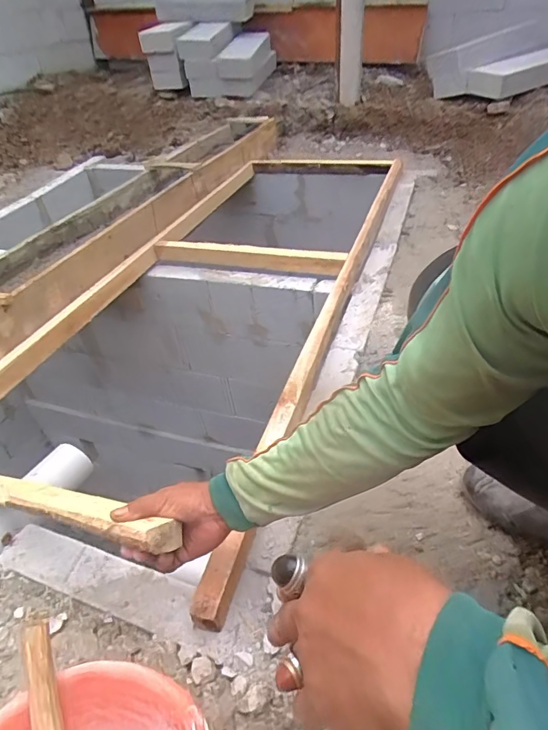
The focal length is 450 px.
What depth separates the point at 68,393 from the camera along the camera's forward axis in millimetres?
1944

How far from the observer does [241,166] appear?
203.3 centimetres

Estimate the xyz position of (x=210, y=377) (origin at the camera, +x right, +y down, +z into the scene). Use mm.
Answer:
(-224, 43, 1574)

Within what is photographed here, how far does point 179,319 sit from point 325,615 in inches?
48.73

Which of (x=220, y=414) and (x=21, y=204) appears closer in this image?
(x=220, y=414)

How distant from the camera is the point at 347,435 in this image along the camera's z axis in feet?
1.486

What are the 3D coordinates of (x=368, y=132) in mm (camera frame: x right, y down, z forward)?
(487, -1202, 2321)

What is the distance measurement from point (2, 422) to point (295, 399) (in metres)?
1.730

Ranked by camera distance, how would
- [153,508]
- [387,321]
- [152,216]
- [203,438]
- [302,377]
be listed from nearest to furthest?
[153,508], [302,377], [387,321], [152,216], [203,438]

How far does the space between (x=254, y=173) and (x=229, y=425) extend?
1159 mm

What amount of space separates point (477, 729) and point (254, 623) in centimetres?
48.9

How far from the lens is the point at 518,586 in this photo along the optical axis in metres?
0.606

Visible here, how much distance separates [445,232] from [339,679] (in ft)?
5.148

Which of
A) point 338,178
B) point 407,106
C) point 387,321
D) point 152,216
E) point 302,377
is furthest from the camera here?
point 407,106

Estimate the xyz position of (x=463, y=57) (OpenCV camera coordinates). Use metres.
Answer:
(0.958, -1.560, 2.273)

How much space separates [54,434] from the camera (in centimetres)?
217.5

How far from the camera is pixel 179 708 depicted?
16.59 inches

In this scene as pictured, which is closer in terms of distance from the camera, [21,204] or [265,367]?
[265,367]

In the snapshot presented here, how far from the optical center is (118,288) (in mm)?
1334

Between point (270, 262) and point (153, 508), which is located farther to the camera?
point (270, 262)

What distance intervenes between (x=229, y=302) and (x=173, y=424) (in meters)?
0.757

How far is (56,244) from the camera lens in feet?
4.558

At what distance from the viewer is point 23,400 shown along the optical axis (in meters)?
2.027
